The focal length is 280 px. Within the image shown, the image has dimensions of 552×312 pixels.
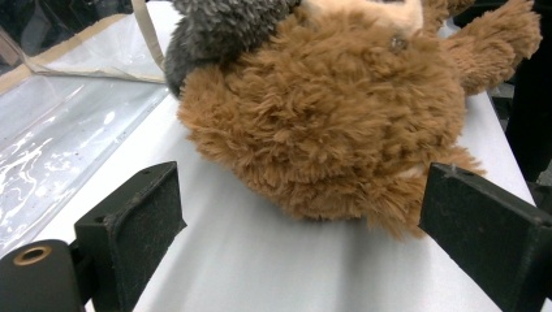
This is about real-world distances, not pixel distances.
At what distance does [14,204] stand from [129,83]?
158mm

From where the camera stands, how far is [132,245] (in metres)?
0.06

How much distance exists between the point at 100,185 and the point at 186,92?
0.386 feet

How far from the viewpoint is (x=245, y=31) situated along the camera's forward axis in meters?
0.13

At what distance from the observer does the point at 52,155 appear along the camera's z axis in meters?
0.24

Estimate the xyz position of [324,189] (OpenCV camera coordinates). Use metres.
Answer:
(0.024, 0.016, 0.133)

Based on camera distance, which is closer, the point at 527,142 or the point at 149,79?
the point at 149,79

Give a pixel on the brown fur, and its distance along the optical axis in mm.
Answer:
[326, 122], 120 mm

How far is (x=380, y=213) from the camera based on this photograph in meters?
0.12

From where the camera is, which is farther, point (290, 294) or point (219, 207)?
point (219, 207)

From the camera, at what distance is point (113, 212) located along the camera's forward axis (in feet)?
0.20

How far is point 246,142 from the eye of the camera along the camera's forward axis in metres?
0.14

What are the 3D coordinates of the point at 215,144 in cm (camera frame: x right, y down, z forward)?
(-2.9, -0.5, 13.9)

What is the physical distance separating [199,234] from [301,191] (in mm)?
78

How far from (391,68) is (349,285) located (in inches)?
4.33

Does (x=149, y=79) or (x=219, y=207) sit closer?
(x=219, y=207)

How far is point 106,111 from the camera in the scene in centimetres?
27.5

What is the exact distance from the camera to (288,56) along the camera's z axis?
128 mm
